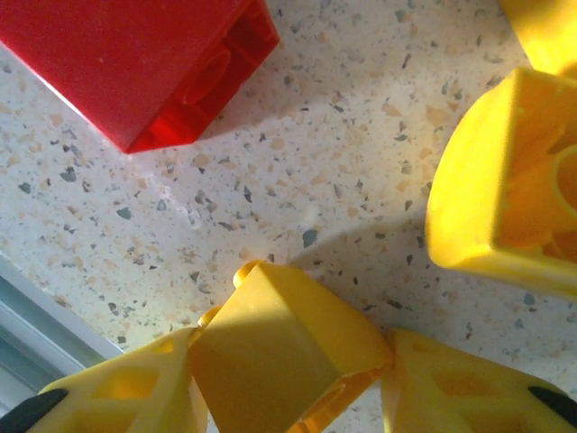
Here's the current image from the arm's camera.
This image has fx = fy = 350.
Pick the farther one: the spot at pixel <145, 304> or the red brick at <136, 63>. -> The spot at pixel <145, 304>
Any idea how far the spot at pixel <253, 113> is from the red brick at <136, 63>? -> About 33 millimeters
If you stretched a string from the spot at pixel <323, 224> straight to the spot at pixel <479, 79>, how long would it be? -> About 48 millimeters
Estimate the camera's range to the spot at pixel <386, 281>. -> About 91 millimeters
what depth is the spot at pixel <253, 113> at -> About 82 millimeters
Can you tell how far the spot at pixel <323, 224> is from the camera? -> About 88 millimeters
depth from camera for the spot at pixel <484, 280> -> About 89 millimeters
